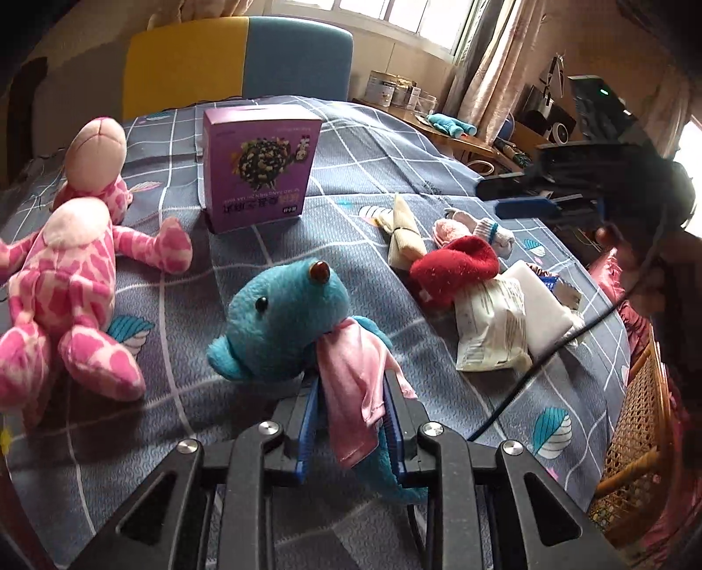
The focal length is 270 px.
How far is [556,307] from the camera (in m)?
0.215

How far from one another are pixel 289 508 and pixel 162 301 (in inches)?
6.80

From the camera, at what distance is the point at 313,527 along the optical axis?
110 mm

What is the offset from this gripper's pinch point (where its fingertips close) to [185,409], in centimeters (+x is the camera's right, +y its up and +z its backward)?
(-9.9, -2.9, -0.4)

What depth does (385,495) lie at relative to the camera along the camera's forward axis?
0.356 feet

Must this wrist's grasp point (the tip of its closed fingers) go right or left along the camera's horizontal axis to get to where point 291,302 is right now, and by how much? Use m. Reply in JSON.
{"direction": "left", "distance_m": 0.024}

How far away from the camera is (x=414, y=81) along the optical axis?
1.025 meters

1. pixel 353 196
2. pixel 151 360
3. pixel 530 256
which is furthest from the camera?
pixel 530 256

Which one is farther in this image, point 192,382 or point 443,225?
point 443,225

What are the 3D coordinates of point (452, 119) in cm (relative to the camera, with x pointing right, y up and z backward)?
(40.3, 72.7, -80.3)

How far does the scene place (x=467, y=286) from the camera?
0.732ft

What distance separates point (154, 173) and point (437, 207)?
1.564ft

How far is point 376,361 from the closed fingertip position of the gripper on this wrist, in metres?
0.022

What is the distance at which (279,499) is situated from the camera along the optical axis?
117 mm

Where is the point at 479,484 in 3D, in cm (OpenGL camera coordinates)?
(4.1, -5.6, -6.4)

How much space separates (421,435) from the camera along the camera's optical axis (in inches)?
2.92

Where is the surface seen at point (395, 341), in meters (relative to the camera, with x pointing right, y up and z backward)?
(0.037, -0.028, -0.211)

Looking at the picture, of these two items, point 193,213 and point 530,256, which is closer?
point 193,213

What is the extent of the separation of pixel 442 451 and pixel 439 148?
1142 millimetres

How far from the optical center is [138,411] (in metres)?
0.123

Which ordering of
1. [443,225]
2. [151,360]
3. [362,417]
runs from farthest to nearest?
[443,225] > [151,360] > [362,417]

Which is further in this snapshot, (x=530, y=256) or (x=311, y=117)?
(x=530, y=256)

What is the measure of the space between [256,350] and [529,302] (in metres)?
0.260

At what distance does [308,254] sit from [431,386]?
162mm

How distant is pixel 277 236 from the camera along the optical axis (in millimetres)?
259

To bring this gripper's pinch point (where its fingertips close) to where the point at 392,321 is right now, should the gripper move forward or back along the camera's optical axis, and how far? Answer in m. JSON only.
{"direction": "forward", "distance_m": 0.094}

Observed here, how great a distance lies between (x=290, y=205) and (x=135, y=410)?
24.0 cm
